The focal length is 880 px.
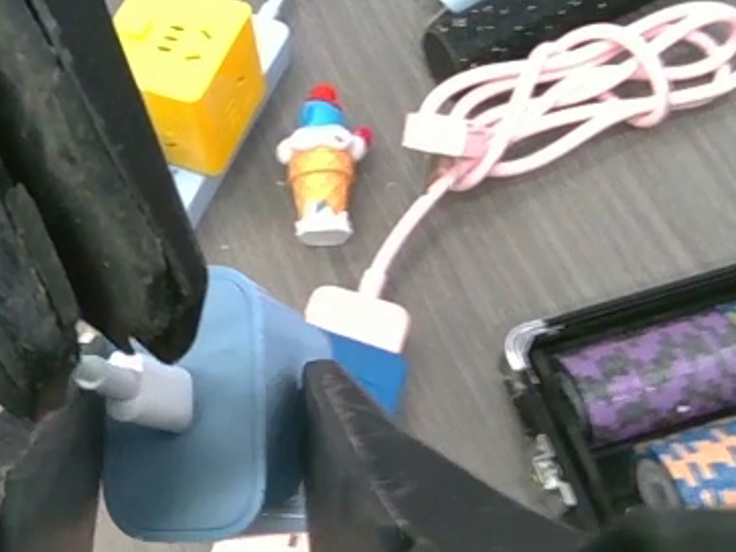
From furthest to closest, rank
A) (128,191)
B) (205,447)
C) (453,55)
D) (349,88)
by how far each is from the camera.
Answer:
(349,88) > (453,55) > (205,447) > (128,191)

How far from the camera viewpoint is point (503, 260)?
17.01 inches

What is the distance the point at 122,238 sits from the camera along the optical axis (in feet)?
0.222

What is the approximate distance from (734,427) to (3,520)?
12.90 inches

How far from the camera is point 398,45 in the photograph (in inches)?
19.34

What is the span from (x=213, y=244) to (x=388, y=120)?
0.375 ft

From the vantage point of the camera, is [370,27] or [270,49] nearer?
[270,49]

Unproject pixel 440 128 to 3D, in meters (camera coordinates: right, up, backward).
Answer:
(0.030, 0.066, -0.403)

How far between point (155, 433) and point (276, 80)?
371mm

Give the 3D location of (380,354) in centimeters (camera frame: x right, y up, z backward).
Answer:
(0.3, -2.8, -31.5)

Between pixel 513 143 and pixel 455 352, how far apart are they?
0.112 m

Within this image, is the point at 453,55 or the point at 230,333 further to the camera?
the point at 453,55

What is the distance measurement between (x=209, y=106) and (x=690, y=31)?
238 millimetres

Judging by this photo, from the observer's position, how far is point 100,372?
0.361 feet

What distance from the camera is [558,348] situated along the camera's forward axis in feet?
1.227

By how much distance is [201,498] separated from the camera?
119 mm

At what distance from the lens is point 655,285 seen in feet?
1.404

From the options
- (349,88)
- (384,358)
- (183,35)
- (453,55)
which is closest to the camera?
(384,358)

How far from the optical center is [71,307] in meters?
0.069

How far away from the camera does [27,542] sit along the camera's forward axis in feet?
0.229

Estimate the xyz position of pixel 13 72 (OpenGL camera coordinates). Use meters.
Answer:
(-0.027, 0.016, -0.064)

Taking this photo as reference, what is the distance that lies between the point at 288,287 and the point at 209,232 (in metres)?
0.051
